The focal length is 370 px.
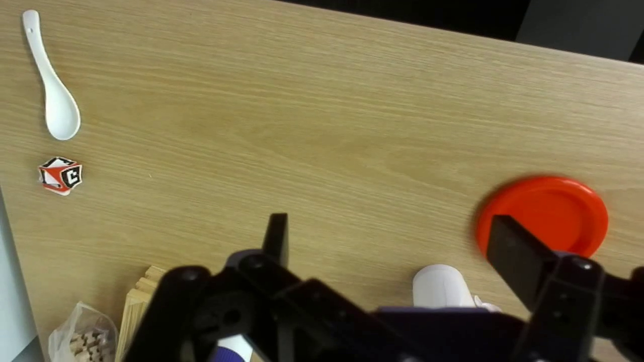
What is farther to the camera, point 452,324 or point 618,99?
point 618,99

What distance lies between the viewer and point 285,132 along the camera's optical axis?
0.425 meters

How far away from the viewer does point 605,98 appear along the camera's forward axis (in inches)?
14.41

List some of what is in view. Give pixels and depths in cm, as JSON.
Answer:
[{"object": "mug", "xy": [440, 287], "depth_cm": 42.9}, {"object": "white spoon", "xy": [58, 100], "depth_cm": 44.0}, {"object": "plate", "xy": [559, 216], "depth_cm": 42.0}]

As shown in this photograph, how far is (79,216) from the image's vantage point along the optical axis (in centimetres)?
51.8

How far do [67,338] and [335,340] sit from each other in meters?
0.626

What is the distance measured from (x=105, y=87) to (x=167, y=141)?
9.0cm

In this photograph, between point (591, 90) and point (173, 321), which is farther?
point (591, 90)

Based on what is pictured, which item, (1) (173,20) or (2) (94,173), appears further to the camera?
(2) (94,173)

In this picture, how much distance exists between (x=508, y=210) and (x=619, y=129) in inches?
5.22

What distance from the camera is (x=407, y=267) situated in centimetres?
48.1

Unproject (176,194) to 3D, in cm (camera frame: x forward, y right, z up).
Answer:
(47.9, -19.0, -1.5)

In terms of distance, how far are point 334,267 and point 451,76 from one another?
10.93 inches

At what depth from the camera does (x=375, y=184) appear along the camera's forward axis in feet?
1.437

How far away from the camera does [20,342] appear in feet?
2.252

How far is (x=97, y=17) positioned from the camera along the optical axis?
397 mm

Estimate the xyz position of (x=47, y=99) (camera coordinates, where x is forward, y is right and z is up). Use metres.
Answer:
(0.440, -0.328, 0.100)

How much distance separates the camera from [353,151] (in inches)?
16.69
